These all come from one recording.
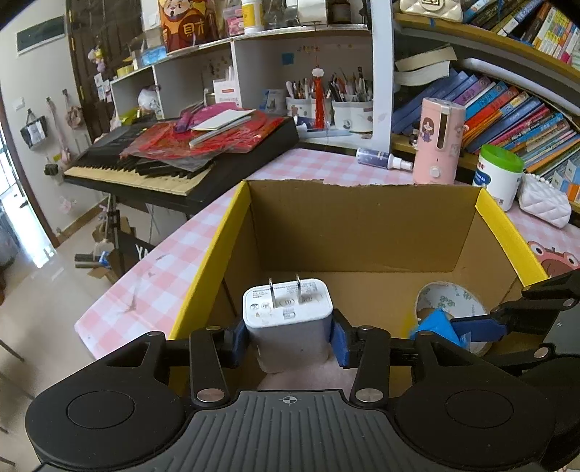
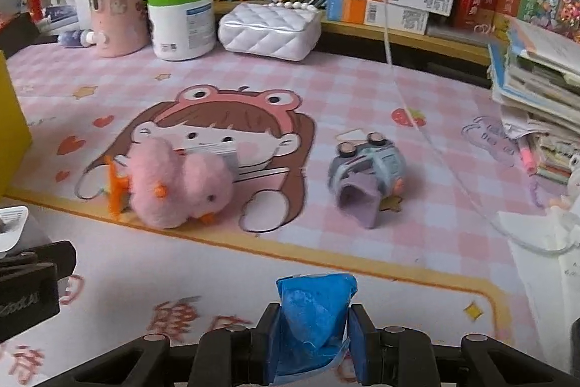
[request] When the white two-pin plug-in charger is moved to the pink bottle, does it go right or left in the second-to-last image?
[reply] right
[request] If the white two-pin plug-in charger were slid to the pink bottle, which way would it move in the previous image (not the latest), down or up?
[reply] up
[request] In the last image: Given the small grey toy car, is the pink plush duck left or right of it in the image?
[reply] left
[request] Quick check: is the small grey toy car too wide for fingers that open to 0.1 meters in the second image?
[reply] no
